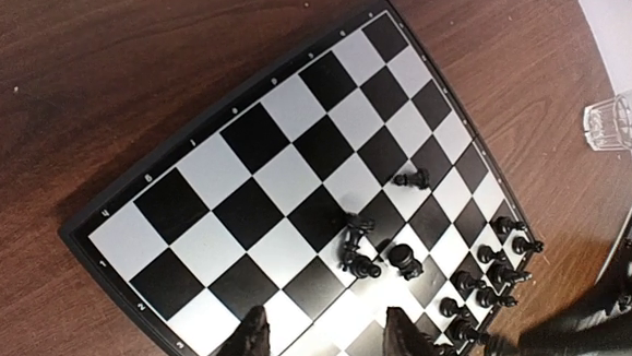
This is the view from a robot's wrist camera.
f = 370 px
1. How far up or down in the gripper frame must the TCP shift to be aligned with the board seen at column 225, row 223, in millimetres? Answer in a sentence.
It's 42mm down in the gripper's frame.
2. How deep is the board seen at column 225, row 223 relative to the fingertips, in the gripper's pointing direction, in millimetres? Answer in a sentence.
I'd say 97mm.
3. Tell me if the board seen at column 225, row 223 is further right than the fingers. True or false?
False
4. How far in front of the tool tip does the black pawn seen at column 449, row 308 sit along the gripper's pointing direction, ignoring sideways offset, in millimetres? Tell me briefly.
111mm in the pointing direction.
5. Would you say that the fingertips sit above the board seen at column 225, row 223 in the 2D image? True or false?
False.
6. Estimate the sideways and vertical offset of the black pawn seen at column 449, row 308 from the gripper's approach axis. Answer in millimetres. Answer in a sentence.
It's 94mm right and 140mm down.
